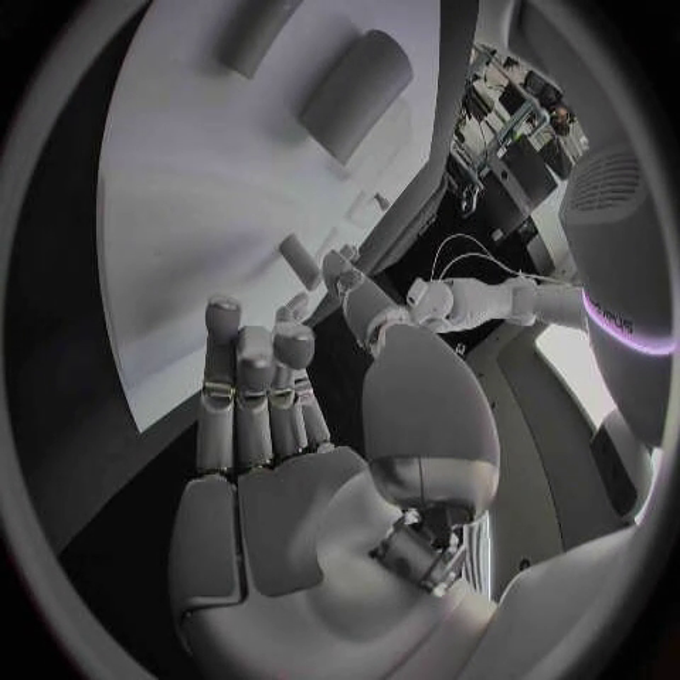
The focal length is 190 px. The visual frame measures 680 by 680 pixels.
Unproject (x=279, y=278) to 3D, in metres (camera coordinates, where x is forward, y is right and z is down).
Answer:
(0.191, -0.058, -0.052)

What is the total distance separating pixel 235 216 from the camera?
8.8 centimetres

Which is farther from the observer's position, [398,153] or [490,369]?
[490,369]

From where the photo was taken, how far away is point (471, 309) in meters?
0.389

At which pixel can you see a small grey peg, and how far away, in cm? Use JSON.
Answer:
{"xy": [299, 259], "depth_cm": 13.5}

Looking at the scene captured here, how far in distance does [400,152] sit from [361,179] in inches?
2.37

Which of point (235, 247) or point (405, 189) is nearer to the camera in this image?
point (235, 247)

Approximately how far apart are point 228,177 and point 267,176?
25mm

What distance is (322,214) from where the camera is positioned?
6.70 inches

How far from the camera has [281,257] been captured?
15.9 cm

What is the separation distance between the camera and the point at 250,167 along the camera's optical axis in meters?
0.076

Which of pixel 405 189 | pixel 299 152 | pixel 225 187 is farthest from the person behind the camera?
pixel 405 189

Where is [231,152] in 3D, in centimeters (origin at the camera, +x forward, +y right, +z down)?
(6.2, -4.7, -6.8)

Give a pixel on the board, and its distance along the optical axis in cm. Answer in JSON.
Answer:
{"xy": [186, 211], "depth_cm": 6.0}

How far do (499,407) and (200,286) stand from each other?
257.8 centimetres

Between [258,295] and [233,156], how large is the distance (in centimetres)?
11.8

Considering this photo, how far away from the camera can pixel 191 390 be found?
0.188 m

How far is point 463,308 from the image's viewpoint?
0.390m

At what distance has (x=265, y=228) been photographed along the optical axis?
11.7 centimetres
